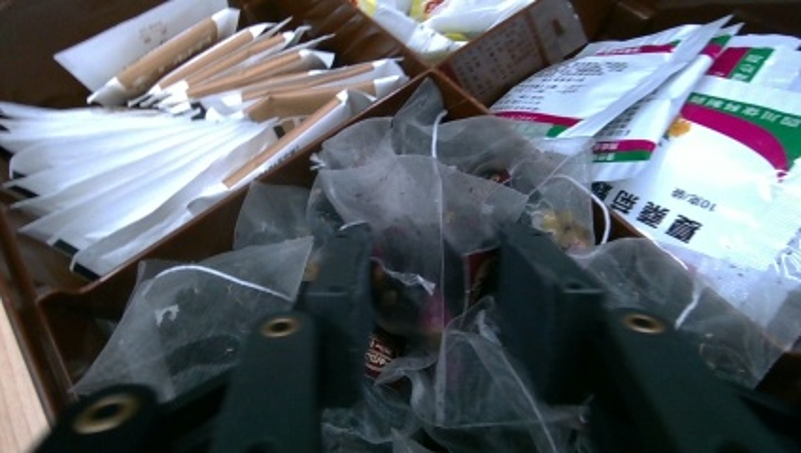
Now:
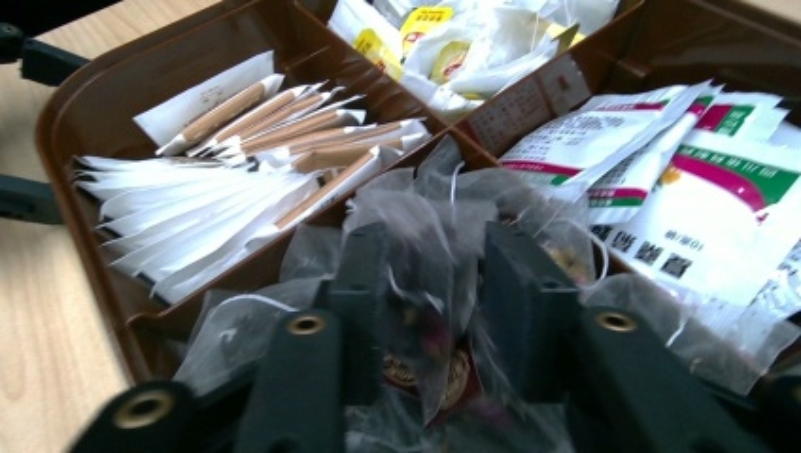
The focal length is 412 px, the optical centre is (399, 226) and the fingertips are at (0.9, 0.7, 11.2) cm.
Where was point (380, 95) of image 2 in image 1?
[353, 37]
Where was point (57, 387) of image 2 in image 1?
out of view
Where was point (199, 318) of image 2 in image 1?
[132, 292]
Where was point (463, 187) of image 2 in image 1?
[446, 140]
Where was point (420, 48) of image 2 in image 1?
out of view
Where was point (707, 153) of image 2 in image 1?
[721, 102]
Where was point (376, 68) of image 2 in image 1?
[348, 4]
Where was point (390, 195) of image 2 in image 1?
[363, 149]
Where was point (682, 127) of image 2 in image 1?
[694, 72]
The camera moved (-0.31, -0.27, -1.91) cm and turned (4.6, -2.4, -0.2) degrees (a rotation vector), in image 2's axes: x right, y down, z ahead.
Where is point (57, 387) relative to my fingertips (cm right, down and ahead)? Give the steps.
In image 1: out of view, so can't triangulate
Depth by eye ≈ 16.7 cm
Right of the camera ≈ -14.0 cm
Down from the camera ≈ 6.6 cm
Offset = (right, down, depth) − fingertips = (-14.0, 6.6, 16.7) − (0.9, 0.7, 11.2) = (-14.9, 5.9, 5.5) cm
Would closing now pinch that exact spot? no
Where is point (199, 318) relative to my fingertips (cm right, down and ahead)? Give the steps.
In image 1: (132, 292)
Lens distortion: small
With the camera's turn undone = (132, 292) rotated by (-4.6, 2.4, 0.2) degrees = (152, 323)
Parallax in x = 152 − 199 = -47 px
Pixels from centre = 152 − 399 = -247 px
Depth = (focal length × move right − pixels from centre × move ahead) ÷ parallax = (412 × (-0.31) − (-247) × (-1.91)) ÷ (-47) = (-127.72 − 471.77) ÷ (-47) = -599.49 ÷ (-47) = 12.8 cm
Right of the camera = (x − centre x) × depth ÷ focal length = (199 − 399) × 12.8 ÷ 412 = -6.2 cm
Down from the camera = (y − centre y) × depth ÷ focal length = (318 − 226) × 12.8 ÷ 412 = 2.9 cm
Offset = (right, down, depth) − fingertips = (-6.2, 2.9, 12.8) − (0.9, 0.7, 11.2) = (-7.1, 2.2, 1.6) cm
Would closing now pinch that exact spot? no
